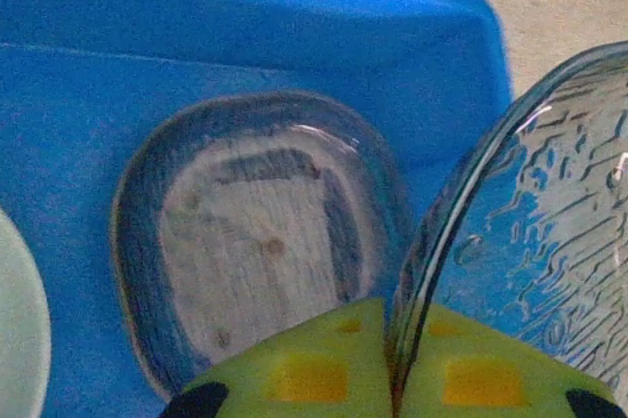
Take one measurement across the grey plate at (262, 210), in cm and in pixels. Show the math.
True span: about 13.9 cm
Edge pixels: (119, 279), (389, 155)
Span in pixels = sqrt((389 - 119)^2 + (279 - 155)^2) = 297 px
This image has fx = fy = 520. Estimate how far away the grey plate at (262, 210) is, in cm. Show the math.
Depth = focal length * true span / span in pixels = 520 * 13.9 / 297 = 24.3 cm
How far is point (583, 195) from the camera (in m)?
0.136
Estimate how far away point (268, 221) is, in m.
0.245
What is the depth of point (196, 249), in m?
0.222
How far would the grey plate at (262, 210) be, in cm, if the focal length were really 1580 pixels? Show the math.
Depth = focal length * true span / span in pixels = 1580 * 13.9 / 297 = 73.9 cm
